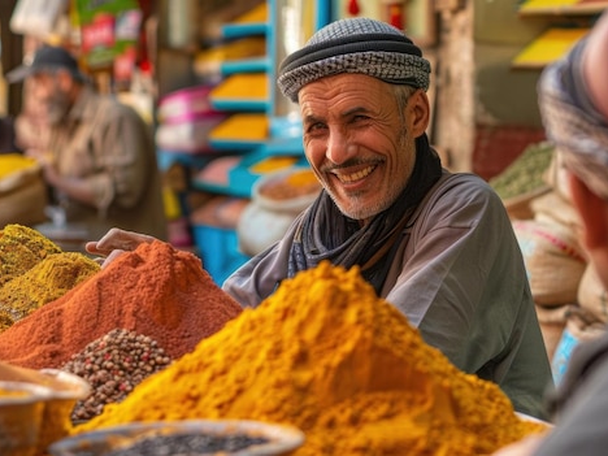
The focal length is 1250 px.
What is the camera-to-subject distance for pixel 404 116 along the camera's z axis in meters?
2.23

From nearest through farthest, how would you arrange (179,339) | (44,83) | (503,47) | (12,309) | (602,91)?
(602,91) < (179,339) < (12,309) < (503,47) < (44,83)

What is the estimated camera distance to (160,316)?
180cm

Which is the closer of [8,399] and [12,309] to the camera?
[8,399]

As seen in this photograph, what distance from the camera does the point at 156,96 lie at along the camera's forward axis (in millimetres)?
7305

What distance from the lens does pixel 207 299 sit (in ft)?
6.14

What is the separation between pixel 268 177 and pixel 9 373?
153 inches

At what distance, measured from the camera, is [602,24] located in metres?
1.08

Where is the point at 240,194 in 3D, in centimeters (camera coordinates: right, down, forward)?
(-32, -17, 633)

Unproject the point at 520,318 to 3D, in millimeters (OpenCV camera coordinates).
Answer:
(360, 151, 2088)

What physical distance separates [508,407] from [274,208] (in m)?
3.51

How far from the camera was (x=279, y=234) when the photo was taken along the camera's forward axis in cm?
496

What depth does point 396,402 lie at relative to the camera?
1342 millimetres

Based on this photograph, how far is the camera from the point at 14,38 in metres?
8.94

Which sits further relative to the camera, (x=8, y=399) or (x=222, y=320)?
(x=222, y=320)

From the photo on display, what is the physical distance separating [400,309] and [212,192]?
5.33 m

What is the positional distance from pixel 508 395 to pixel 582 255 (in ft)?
5.66

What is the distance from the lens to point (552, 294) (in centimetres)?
372

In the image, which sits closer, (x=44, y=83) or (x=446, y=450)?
(x=446, y=450)

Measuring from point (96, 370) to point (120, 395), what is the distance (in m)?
0.06

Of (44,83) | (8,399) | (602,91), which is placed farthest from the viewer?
(44,83)

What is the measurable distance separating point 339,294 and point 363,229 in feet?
2.62

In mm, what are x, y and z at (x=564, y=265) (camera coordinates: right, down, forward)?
(768, 111, 3700)
